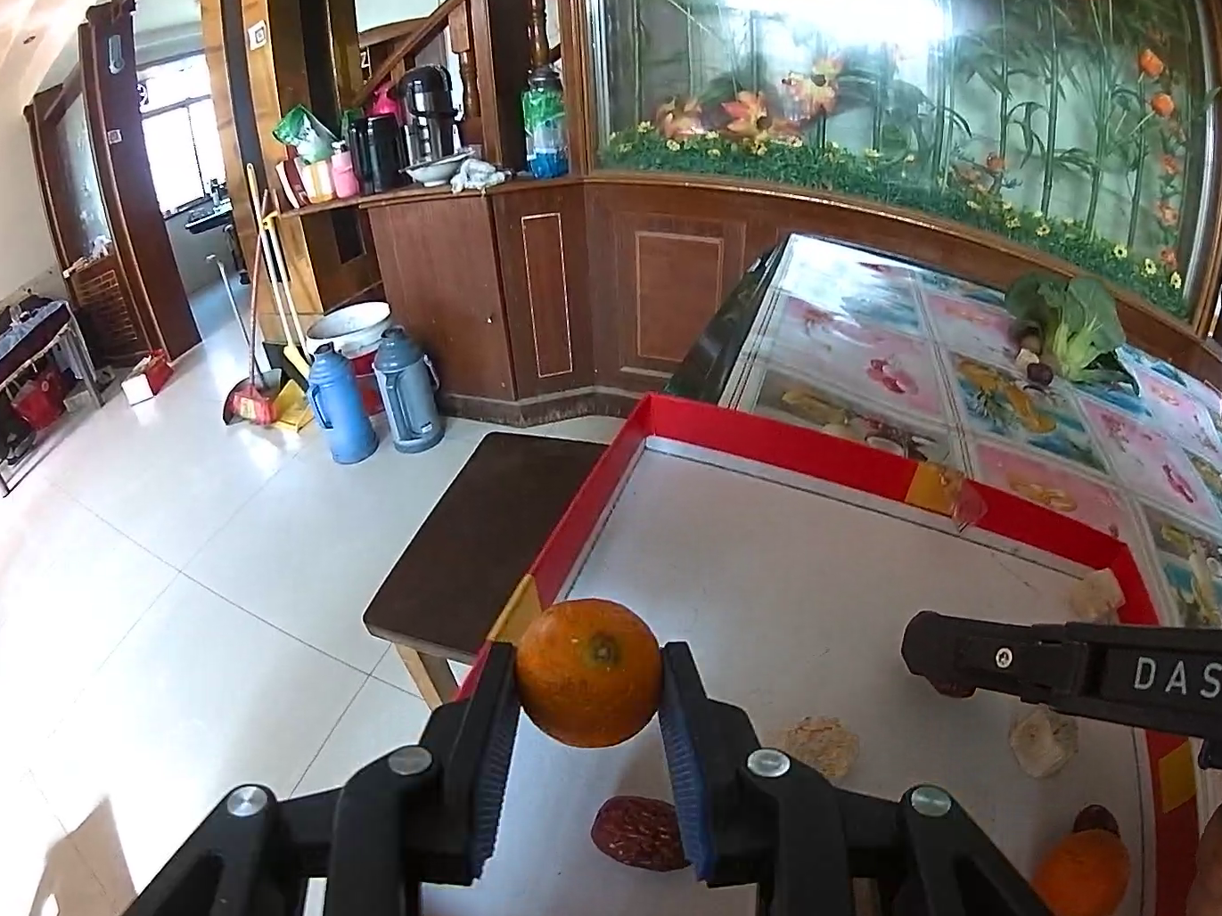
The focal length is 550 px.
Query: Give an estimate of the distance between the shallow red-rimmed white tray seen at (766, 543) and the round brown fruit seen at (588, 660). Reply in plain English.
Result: In the real scene, the shallow red-rimmed white tray seen at (766, 543) and the round brown fruit seen at (588, 660) are separated by 116 mm, point to point.
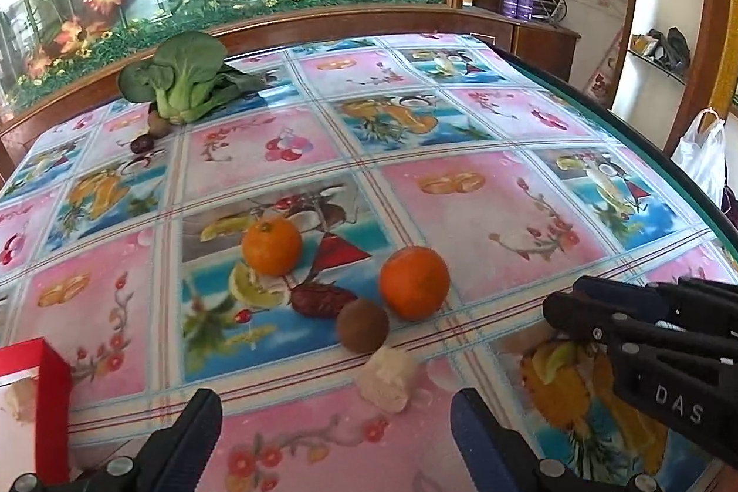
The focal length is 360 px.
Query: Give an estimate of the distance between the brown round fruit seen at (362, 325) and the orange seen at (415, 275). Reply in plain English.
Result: In the real scene, the brown round fruit seen at (362, 325) and the orange seen at (415, 275) are separated by 31 mm, point to point.
